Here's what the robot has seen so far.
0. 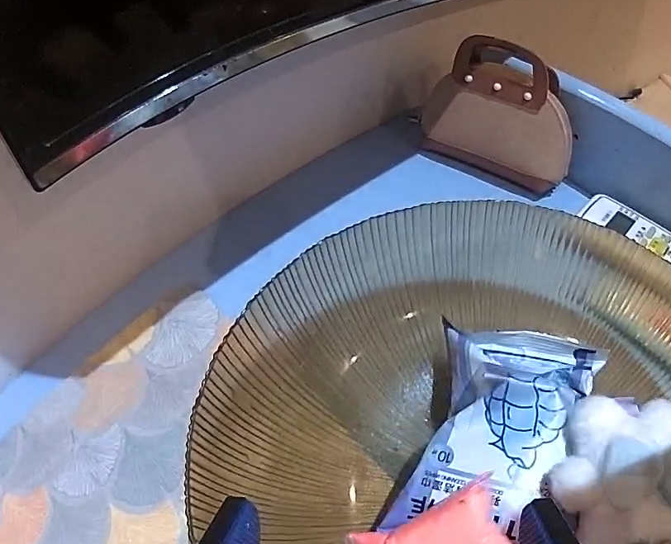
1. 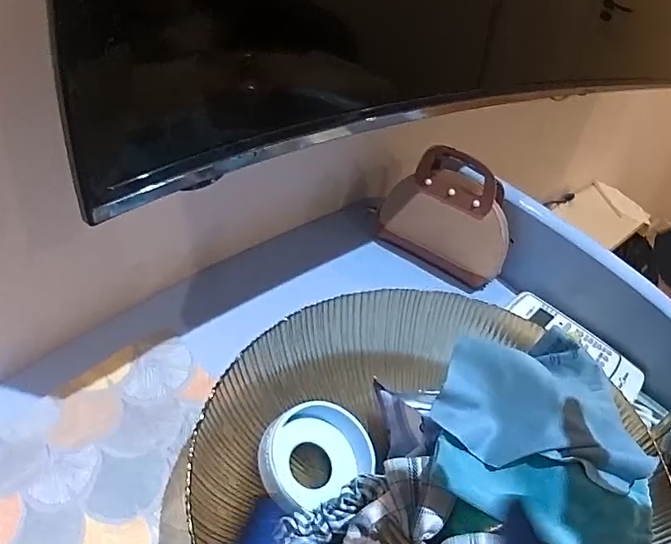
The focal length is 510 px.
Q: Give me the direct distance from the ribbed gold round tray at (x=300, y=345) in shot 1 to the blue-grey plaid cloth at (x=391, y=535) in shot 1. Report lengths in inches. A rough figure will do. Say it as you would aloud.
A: Five inches
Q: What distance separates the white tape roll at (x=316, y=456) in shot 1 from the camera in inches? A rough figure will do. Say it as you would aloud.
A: Eleven inches
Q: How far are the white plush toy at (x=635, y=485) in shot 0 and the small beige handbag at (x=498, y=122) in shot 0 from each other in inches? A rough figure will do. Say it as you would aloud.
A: Ten inches
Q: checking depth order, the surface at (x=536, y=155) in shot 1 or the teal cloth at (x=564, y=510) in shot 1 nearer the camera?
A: The teal cloth at (x=564, y=510) in shot 1
